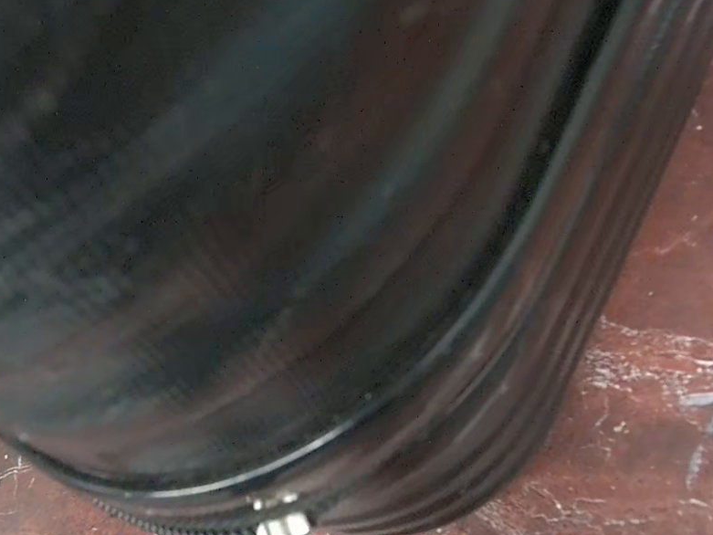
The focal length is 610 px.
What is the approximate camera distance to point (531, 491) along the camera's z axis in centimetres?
19.6

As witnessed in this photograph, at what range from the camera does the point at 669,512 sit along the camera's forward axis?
18.3 cm

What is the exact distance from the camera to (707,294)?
0.687 ft

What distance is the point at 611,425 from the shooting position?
19.9 centimetres

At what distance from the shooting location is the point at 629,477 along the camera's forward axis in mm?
191

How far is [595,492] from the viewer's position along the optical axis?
19.1cm

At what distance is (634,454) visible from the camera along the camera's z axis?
0.193 m
